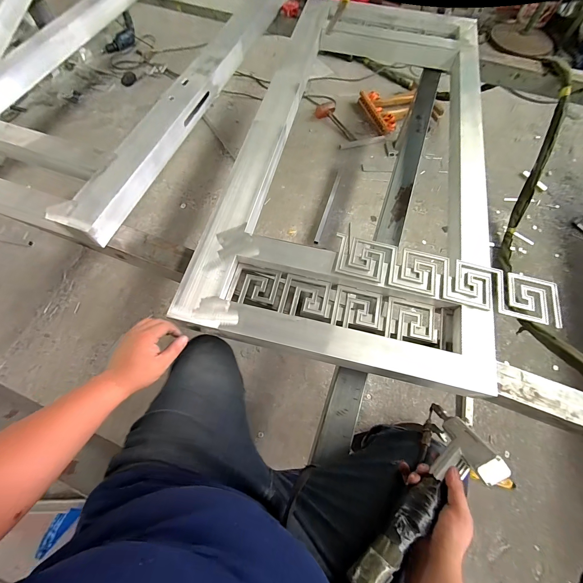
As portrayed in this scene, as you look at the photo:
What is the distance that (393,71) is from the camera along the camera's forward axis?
1938 mm

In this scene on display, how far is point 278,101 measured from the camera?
36.62 inches

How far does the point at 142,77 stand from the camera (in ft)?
6.277

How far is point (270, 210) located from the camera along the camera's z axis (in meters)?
1.389

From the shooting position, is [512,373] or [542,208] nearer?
[512,373]

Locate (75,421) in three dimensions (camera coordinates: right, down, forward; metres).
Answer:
(-0.277, 0.168, 0.355)

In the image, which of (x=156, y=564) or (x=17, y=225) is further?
(x=17, y=225)

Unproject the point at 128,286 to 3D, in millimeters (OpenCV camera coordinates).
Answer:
(-687, -16, 1188)

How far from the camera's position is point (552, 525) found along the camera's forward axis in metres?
0.894

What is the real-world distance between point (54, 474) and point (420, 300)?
0.728m

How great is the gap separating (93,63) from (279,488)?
2.808 m

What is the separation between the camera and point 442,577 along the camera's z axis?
0.342 metres

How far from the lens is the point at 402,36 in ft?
4.096

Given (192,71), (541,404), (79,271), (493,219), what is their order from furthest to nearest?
(493,219), (79,271), (192,71), (541,404)

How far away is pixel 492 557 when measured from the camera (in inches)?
33.16

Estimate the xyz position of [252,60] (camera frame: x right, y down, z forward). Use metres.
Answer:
(-0.282, -1.671, 2.108)

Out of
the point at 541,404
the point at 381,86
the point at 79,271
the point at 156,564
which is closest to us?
the point at 156,564

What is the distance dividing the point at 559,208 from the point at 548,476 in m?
1.287

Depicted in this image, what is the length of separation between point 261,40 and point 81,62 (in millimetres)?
1249

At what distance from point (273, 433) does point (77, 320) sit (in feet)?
2.952

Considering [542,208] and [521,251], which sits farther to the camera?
[542,208]

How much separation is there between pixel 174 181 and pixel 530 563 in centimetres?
208.3

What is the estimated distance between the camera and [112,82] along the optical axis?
1878mm
